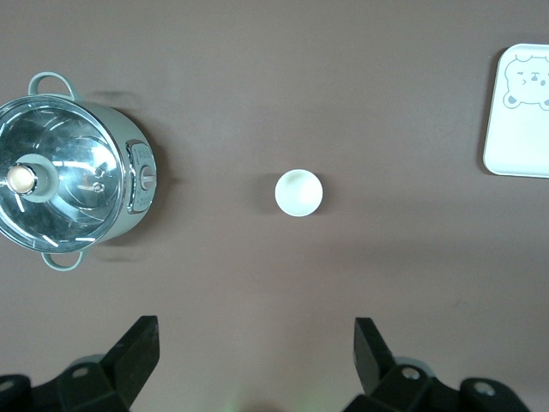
<question>If I'm looking through this camera, how far away is point [307, 397], in millimeters?</question>
<answer>690</answer>
<question>Is point [81, 315] more than 1000 millimeters from where the picture was taken?</question>
<answer>no</answer>
<question>Depth to point [214, 67], please. Answer in millimeters.</question>
<answer>598</answer>
<question>Distance between point [81, 315] and point [214, 67] please
Answer in millimeters.</question>
<answer>566</answer>
<question>Less than 140 millimeters from the camera: is that where point [503, 388] is?</question>
<answer>yes</answer>
<question>From where this photo was taken, how far away is point [289, 81], in millimeters?</question>
<answer>596</answer>
<question>So how far away from us is point [275, 350] in this picture, in millimeters?</question>
<answer>677</answer>
<question>Distance of point [165, 270] from the lens, in millimeters?</question>
<answer>662</answer>
